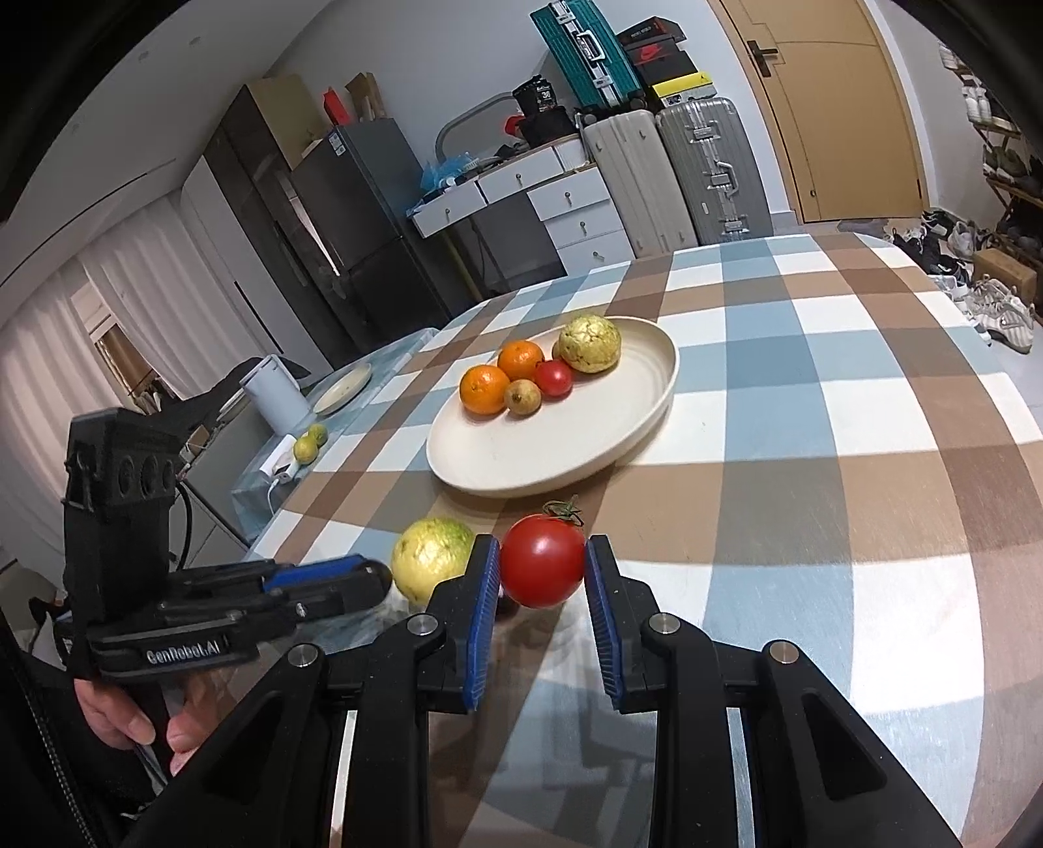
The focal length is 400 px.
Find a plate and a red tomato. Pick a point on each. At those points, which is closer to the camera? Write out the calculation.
Plate: pixel (356, 378), depth ≈ 97.6 cm
Red tomato: pixel (541, 552), depth ≈ 11.9 cm
Depths: 11.9 < 97.6
Closer to the camera: red tomato
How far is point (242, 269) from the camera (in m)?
2.42
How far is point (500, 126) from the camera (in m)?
1.69
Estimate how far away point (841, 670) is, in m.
0.10
